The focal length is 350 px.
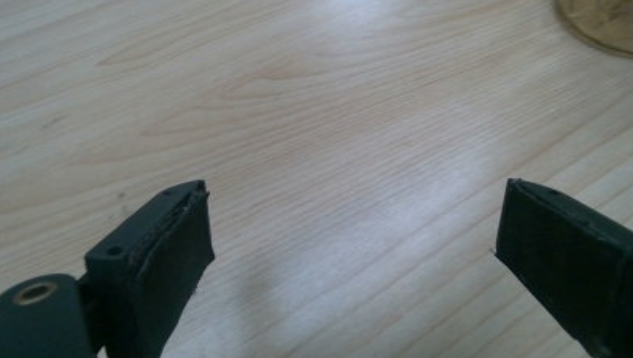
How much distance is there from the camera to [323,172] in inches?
5.88

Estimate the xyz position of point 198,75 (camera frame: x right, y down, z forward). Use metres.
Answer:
(-0.061, -0.053, 0.176)

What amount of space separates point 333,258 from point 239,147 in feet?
0.215

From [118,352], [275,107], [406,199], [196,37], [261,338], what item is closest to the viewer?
[118,352]

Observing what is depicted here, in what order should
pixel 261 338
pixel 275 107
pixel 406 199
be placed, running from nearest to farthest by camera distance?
pixel 261 338 → pixel 406 199 → pixel 275 107

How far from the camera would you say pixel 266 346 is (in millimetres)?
121

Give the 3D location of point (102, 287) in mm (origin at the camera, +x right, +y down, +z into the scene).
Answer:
(-38, 19, 61)

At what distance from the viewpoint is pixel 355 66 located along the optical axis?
175 mm

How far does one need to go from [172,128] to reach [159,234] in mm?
104

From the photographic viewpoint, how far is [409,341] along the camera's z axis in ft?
0.393

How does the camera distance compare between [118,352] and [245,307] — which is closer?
[118,352]

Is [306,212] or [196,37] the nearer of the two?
[306,212]

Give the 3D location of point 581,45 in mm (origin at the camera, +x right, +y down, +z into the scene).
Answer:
(136, -69, 175)

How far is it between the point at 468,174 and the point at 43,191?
18.5 centimetres

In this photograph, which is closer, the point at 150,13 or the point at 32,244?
the point at 32,244

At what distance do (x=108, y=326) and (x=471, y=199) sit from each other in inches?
5.11

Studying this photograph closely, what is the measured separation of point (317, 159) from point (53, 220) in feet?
0.376

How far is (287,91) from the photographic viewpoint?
0.555ft

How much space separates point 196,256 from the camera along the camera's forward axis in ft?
0.289

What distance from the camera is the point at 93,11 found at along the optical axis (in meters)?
0.200

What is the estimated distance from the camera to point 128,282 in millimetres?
61

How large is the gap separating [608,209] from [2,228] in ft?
0.818

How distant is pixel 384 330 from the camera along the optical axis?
12.2 cm
